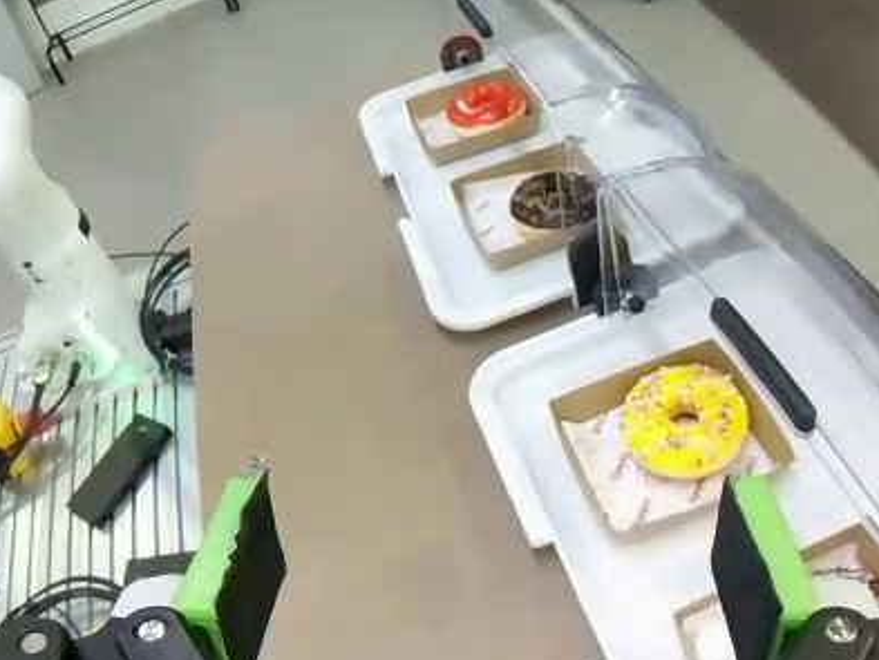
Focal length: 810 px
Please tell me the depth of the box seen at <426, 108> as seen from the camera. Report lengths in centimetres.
101 cm
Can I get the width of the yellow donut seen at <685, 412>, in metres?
0.09 m
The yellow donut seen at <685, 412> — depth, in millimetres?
594 mm
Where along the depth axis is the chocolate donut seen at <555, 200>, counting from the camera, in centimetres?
78 cm
